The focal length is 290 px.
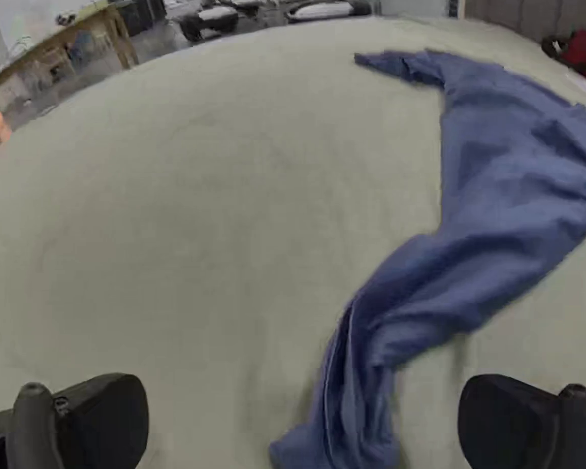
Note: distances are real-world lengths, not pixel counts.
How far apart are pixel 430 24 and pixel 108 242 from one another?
3.692ft

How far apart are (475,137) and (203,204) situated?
0.276 m

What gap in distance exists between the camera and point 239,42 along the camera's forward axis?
0.700 m

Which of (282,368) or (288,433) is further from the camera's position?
(282,368)

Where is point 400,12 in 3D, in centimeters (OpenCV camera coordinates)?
(113.5, -239.5, 236.6)

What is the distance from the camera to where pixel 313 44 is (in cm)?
58.2

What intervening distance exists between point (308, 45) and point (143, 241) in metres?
0.589

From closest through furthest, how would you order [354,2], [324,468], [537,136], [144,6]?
[324,468] → [537,136] → [354,2] → [144,6]

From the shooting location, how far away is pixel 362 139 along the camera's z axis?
285 millimetres

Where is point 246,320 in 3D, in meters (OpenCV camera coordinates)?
(-0.029, 0.054, 0.173)

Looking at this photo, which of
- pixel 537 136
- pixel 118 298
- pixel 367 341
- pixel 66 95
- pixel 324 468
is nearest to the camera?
pixel 324 468

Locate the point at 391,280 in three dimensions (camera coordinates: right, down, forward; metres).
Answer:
(0.058, 0.027, 0.163)

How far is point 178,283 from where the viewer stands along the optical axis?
7.82 inches

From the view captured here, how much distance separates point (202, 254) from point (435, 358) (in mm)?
175

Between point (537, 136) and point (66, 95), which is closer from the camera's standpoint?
point (537, 136)

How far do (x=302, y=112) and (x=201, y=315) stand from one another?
0.272m

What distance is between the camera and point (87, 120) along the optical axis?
502 millimetres

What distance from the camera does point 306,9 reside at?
1.927 m

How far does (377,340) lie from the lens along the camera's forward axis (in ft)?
0.482

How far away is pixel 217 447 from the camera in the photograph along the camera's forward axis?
4.91 inches

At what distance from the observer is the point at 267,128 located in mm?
325

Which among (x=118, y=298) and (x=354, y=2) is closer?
(x=118, y=298)

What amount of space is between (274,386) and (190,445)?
0.061 m
